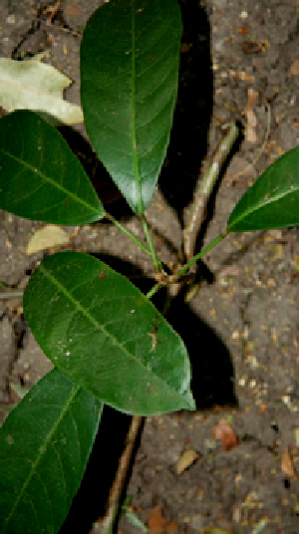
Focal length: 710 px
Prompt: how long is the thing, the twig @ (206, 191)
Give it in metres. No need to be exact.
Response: 0.08

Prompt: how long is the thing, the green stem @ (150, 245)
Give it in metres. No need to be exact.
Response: 0.03

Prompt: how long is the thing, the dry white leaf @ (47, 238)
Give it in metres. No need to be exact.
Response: 0.02

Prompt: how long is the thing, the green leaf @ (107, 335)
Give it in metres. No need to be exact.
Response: 0.08

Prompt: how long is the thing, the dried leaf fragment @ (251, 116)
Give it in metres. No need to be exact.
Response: 0.03

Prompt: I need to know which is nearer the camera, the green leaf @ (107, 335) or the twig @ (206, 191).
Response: green leaf

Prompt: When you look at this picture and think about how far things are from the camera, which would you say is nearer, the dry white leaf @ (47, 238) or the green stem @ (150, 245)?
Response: green stem

